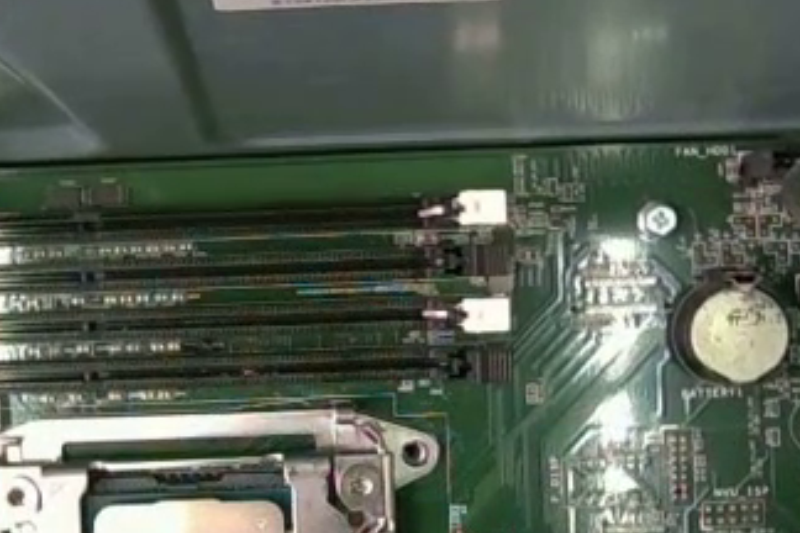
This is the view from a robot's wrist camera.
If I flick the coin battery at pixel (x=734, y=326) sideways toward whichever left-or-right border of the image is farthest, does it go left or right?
left
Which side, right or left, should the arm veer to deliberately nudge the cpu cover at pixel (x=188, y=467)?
left
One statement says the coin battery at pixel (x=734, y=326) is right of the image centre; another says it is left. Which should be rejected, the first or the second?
the second
